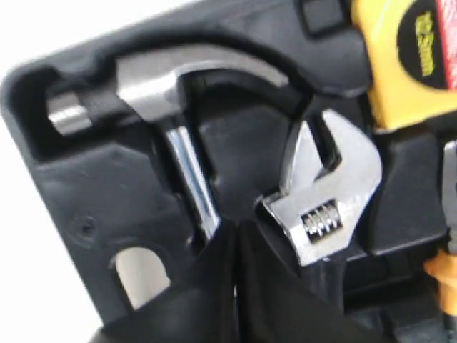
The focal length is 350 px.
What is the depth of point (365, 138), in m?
0.141
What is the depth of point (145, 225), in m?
0.149
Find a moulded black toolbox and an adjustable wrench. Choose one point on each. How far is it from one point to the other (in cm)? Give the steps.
Moulded black toolbox: at (108, 184), depth ≈ 14.5 cm
Adjustable wrench: at (318, 205), depth ≈ 14.6 cm
Difference across the image ≈ 8.7 cm
Depth difference = 14.6 - 14.5 = 0.1 cm
Total distance = sqrt(difference across the image^2 + depth difference^2) = sqrt(8.7^2 + 0.1^2) = 8.7 cm
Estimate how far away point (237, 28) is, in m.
0.130
